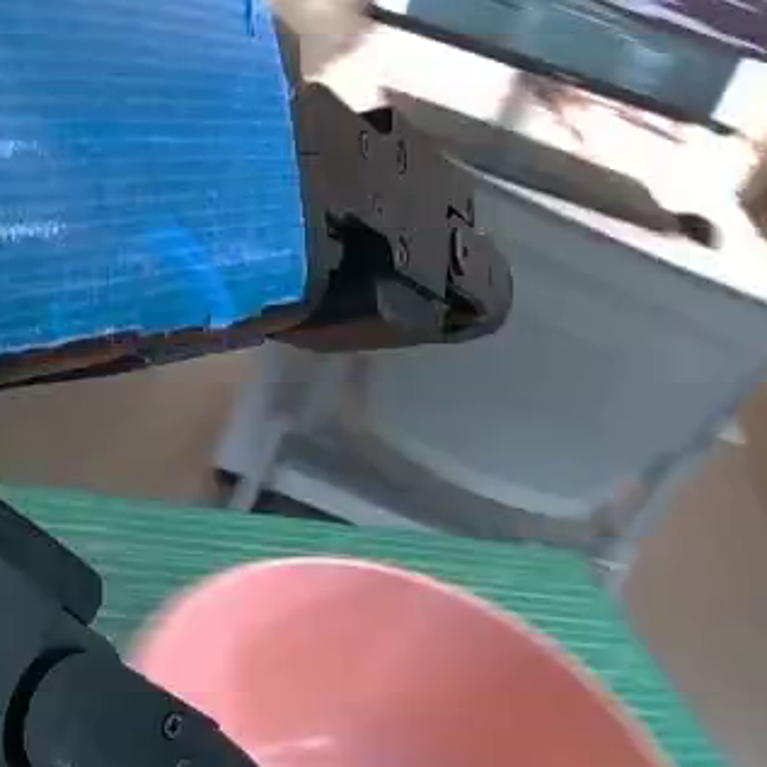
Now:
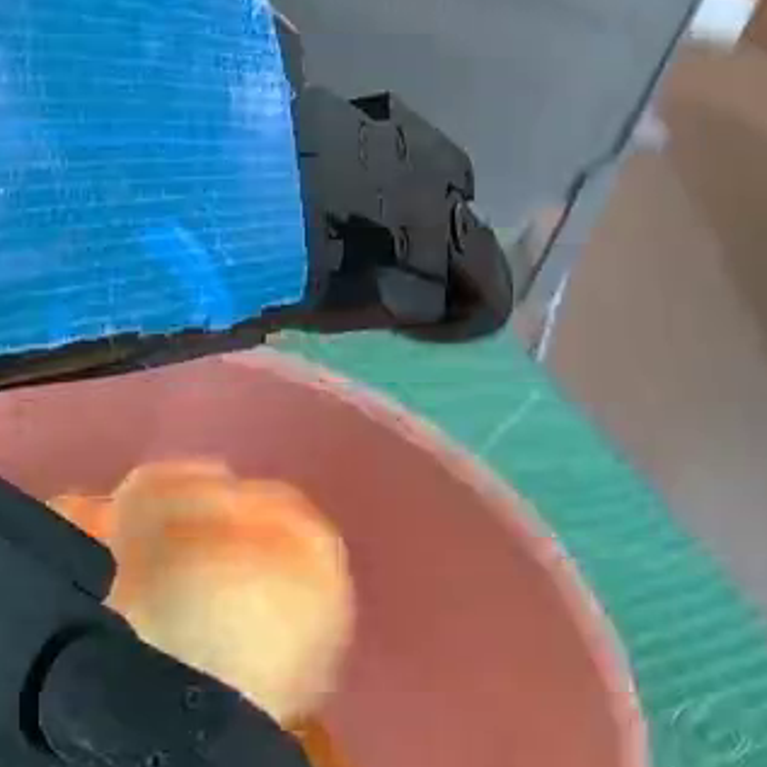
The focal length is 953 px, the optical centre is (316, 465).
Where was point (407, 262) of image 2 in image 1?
on the gripper
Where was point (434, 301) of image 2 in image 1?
on the gripper
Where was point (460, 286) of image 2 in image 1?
on the gripper
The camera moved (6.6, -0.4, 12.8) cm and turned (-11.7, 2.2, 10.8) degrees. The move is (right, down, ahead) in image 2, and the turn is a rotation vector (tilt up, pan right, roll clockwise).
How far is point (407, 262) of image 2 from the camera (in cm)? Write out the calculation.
In image 1: it moves with the camera, so can't triangulate
Depth by eye ≈ 10.8 cm
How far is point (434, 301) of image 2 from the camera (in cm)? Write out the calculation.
In image 1: it moves with the camera, so can't triangulate
Depth by eye ≈ 11.4 cm
